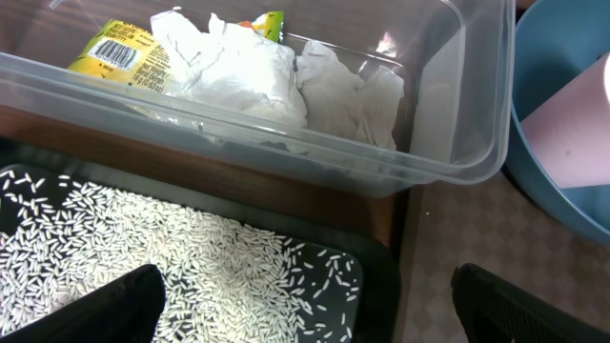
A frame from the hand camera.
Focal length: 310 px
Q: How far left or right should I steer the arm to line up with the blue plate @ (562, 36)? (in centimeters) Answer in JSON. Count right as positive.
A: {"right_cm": 21.1}
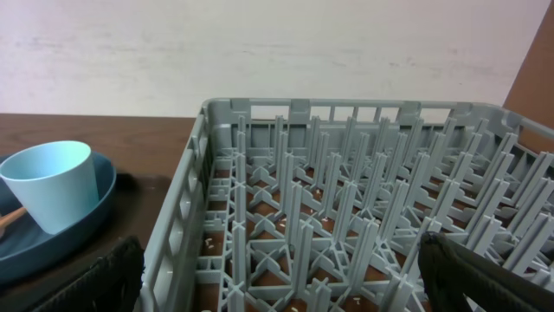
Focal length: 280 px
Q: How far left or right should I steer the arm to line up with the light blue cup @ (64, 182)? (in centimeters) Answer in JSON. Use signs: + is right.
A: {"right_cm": -20.4}
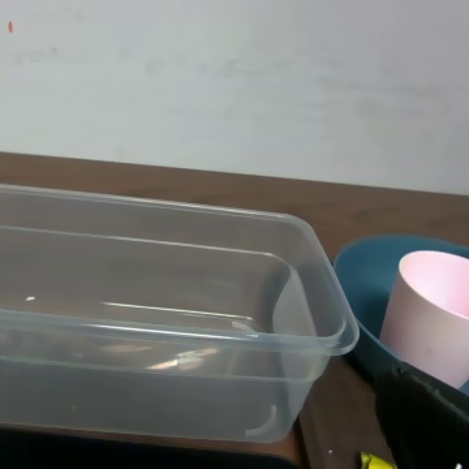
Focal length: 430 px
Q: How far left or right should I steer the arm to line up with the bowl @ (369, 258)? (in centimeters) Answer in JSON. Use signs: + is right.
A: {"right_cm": 17.8}
